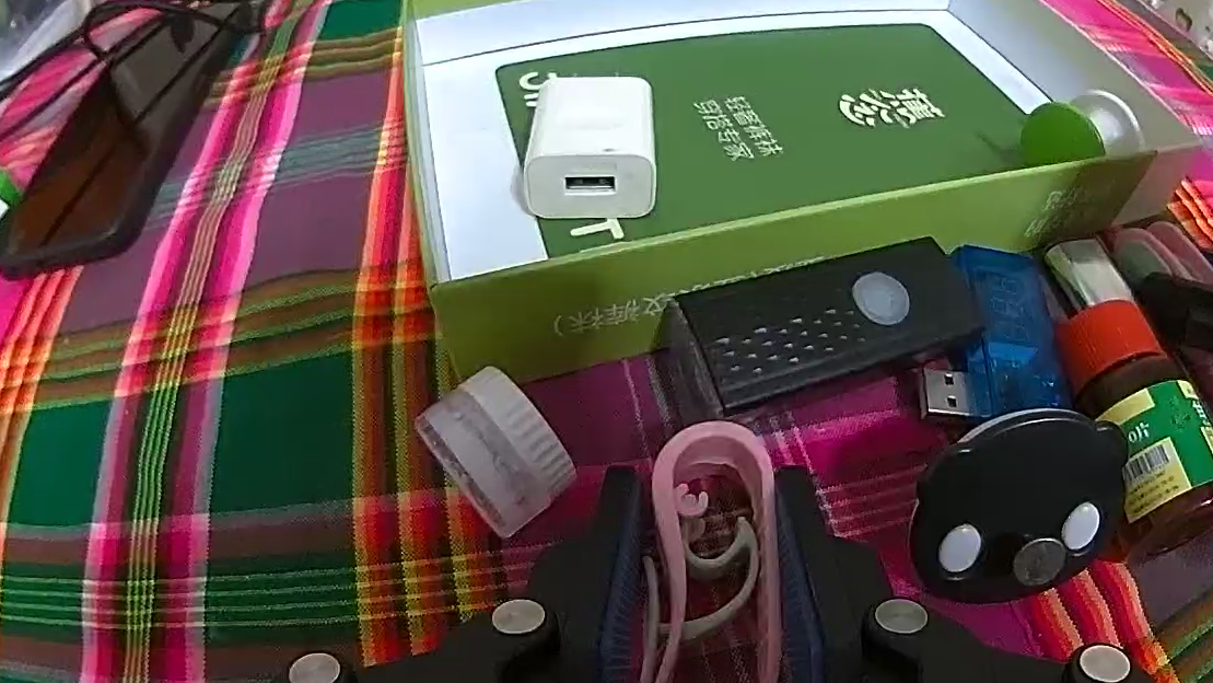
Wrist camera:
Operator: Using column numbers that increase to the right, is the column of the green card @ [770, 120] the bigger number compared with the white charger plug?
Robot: yes
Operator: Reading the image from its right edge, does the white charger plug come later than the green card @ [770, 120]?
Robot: yes
